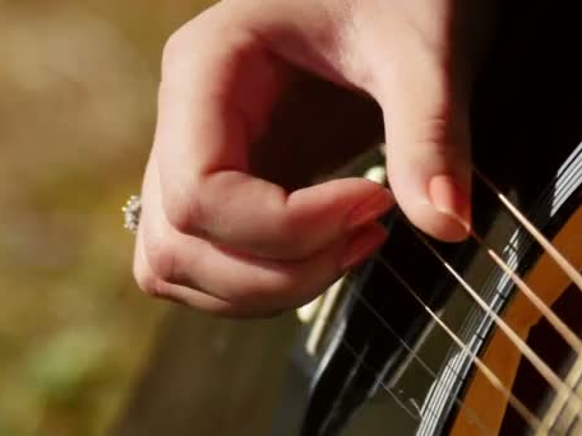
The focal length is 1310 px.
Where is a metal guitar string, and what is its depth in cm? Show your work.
Location: (469, 352)
Opposite edges: (378, 256), (540, 428)
Size in the image = sqrt((540 - 378)**2 + (428 - 256)**2) = 236 px
True size ~ 5.9 cm
Depth = focal length * true size / size in the image = 1310 * 5.9 / 236 = 32.8 cm
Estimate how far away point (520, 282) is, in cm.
33.6
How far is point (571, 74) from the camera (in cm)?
33.3
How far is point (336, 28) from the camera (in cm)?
36.2
